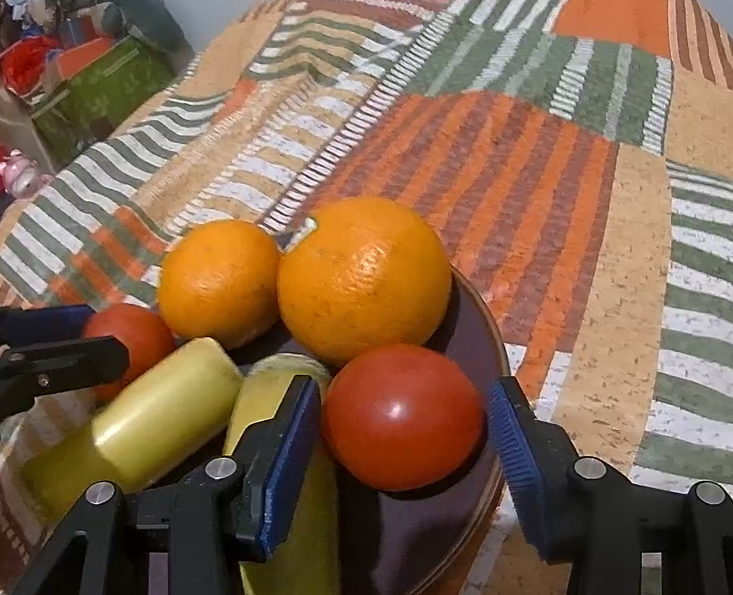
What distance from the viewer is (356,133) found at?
0.28 metres

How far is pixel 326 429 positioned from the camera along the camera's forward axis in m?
0.12

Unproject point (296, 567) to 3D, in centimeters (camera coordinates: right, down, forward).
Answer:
(-1.9, 6.7, 8.8)

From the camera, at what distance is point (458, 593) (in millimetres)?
109

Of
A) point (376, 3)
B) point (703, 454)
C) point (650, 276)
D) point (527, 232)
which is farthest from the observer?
point (376, 3)

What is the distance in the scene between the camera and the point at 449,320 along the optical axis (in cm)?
16.5

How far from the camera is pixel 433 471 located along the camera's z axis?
0.11 m

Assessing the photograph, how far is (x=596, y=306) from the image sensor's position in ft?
0.51

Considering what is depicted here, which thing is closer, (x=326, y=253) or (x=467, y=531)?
(x=467, y=531)

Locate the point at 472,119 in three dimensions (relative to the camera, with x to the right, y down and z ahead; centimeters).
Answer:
(6.7, -11.6, 25.1)

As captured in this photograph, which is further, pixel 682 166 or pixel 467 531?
pixel 682 166

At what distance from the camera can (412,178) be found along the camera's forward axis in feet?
0.79

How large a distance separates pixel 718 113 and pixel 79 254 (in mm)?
499

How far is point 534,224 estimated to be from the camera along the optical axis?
0.633 feet

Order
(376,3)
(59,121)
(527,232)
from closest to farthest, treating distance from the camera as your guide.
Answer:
(527,232) < (376,3) < (59,121)

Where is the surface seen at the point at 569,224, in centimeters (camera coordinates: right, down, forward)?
(9.8, -3.6, 18.7)

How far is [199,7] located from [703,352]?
1655mm

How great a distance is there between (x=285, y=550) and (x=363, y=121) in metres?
0.27

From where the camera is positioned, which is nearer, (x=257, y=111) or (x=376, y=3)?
(x=257, y=111)

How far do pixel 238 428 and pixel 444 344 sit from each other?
8.3 cm

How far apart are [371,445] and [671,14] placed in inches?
19.64

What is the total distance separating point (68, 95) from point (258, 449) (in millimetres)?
1523

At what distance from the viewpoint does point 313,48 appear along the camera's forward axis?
35.6 centimetres
